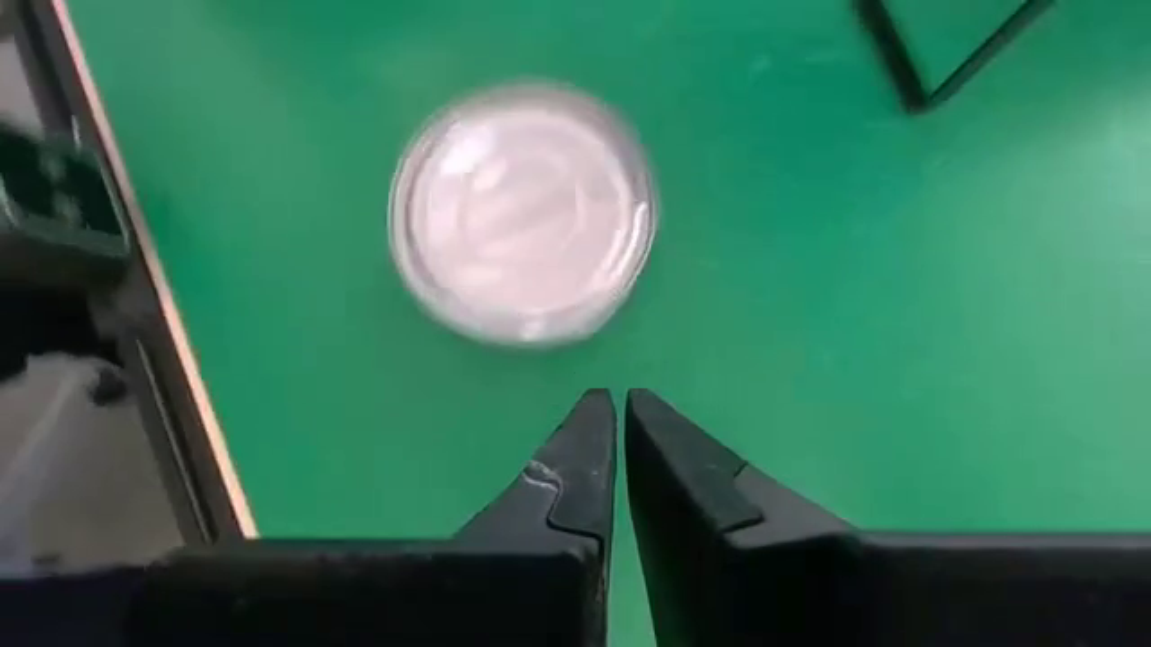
Q: Tell me the width of the loose can near (522, 212) in the real world. Roughly is fine. Say it as you would aloud.
A: Ten centimetres
Q: Give me the range from the camera to the loose can near (522, 212). Roughly is fine. Say it as you would aloud.
A: Twenty-two centimetres
